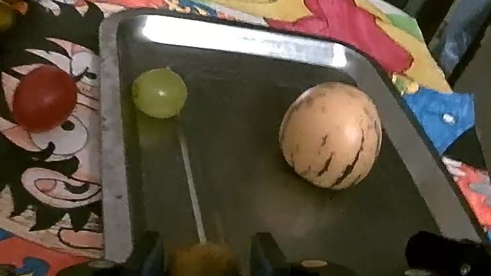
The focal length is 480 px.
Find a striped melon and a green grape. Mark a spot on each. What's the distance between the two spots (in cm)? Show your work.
Striped melon: at (330, 136), depth ≈ 22.3 cm
Green grape: at (160, 92), depth ≈ 23.9 cm
Gap in the image plane ≈ 8.5 cm
Depth gap = 23.9 - 22.3 = 1.6 cm
Straight-line distance = sqrt(gap in the image plane^2 + depth gap^2) = sqrt(8.5^2 + 1.6^2) = 8.6 cm
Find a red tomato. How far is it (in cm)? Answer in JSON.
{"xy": [44, 99], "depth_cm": 20.3}
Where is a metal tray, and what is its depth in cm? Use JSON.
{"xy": [266, 49], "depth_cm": 33.2}
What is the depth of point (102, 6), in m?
0.321
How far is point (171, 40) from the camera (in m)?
0.308
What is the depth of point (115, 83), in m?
0.241
